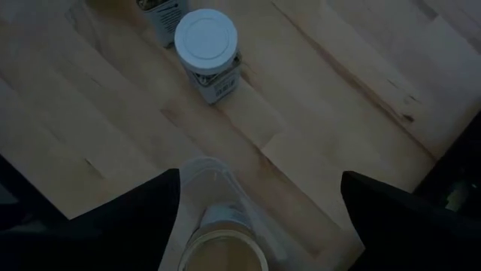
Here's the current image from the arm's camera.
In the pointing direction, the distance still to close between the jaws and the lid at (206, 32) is 92 millimetres.
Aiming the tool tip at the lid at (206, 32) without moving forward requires 36 millimetres to the left and 64 millimetres up.
